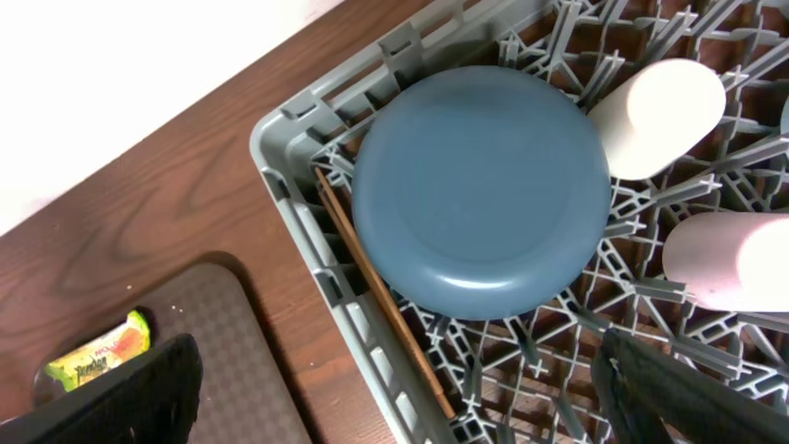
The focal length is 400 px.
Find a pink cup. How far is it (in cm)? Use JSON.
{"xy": [727, 247], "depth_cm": 25.0}
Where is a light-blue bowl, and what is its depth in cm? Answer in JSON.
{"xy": [483, 185], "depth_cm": 27.1}
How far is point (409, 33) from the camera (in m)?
0.32
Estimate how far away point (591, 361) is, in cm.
34.0
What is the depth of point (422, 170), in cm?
28.1
